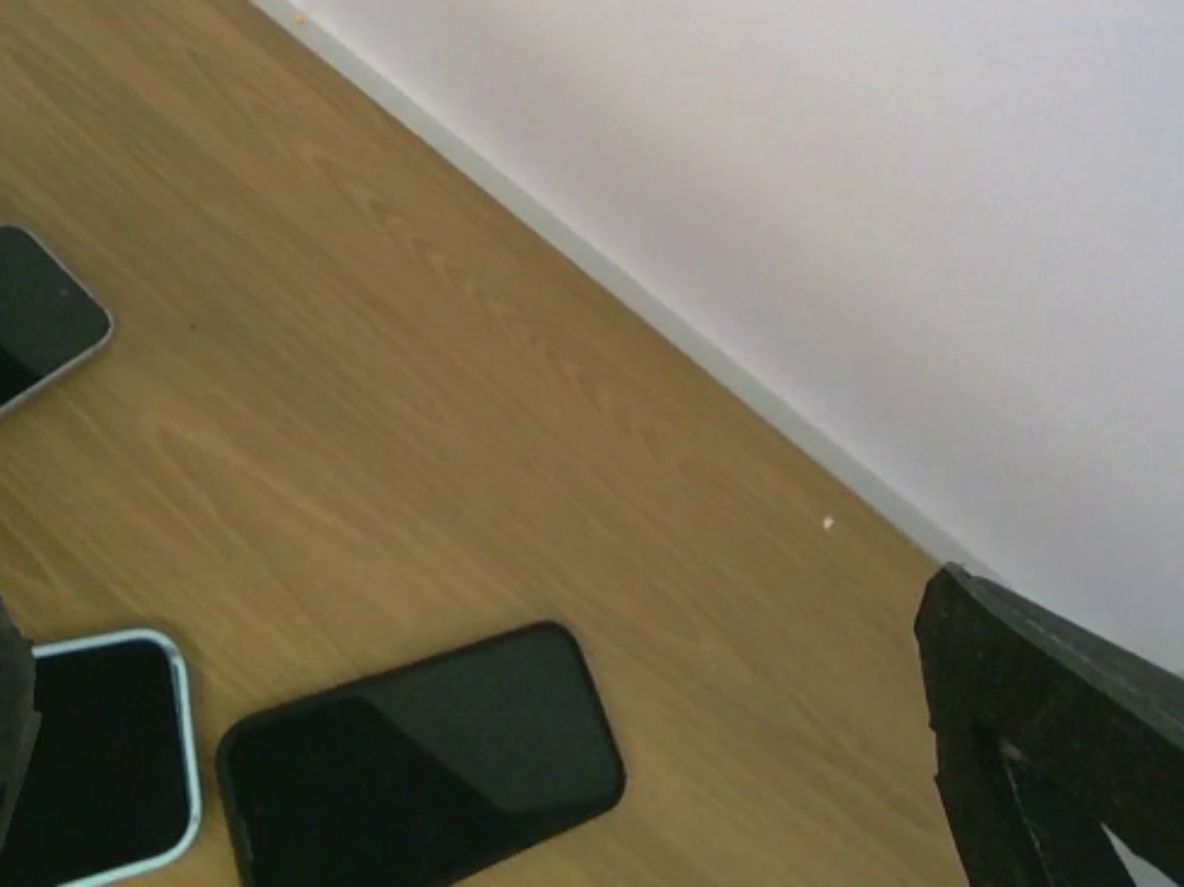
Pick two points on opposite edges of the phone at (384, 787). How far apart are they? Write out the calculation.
True size ≈ 14.9 cm
Opposite edges: (231, 837), (603, 718)
Size in pixels = √((603 - 231)² + (837 - 718)²) = 391 px
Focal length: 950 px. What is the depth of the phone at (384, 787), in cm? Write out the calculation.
Distance from the camera = focal length × true size / size in pixels = 950 × 14.9 / 391 = 36.2 cm
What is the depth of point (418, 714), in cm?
35.4
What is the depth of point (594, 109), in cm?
49.2
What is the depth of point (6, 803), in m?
0.090
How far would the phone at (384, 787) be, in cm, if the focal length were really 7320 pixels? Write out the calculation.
Distance from the camera = focal length × true size / size in pixels = 7320 × 14.9 / 391 = 278.9 cm
